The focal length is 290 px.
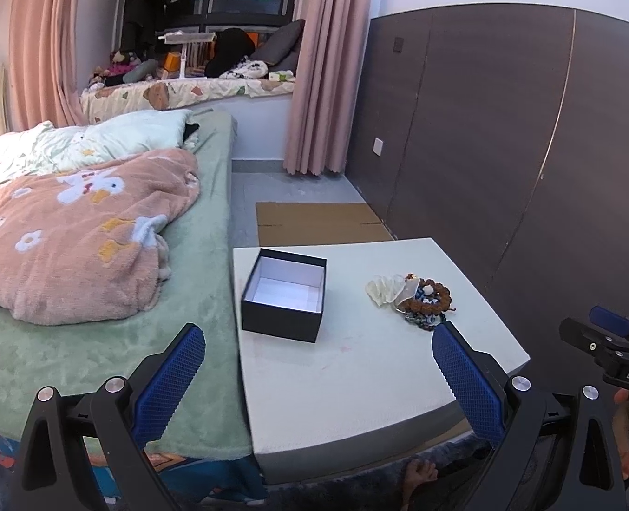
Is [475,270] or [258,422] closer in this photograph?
[258,422]

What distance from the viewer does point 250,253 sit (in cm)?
52.4

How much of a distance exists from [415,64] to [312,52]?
2.099 feet

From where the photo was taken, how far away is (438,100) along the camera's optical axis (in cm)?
101.6

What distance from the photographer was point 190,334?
0.324 ft

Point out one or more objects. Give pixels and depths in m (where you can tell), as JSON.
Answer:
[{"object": "open black box", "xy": [284, 301]}, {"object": "white table", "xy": [354, 379], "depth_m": 0.345}, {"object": "pink blanket", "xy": [70, 244]}, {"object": "bed", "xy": [100, 357], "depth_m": 0.296}]

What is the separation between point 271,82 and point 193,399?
185.7 cm

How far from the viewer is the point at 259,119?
173.7cm

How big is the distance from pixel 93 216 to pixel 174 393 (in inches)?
19.70

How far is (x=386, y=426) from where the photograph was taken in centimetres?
29.1

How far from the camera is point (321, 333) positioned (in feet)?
1.31

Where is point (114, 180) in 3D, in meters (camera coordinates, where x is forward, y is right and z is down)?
(0.503, -0.445, -0.161)

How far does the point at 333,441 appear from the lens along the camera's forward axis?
0.27 meters

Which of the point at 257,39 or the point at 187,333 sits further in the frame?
the point at 257,39

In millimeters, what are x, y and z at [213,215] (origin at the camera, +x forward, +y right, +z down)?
(628, -232, -91)

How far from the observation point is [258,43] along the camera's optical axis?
2065 millimetres

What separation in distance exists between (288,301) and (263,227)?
3.361 feet

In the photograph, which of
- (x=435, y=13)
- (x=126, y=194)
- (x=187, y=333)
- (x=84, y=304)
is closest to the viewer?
(x=187, y=333)
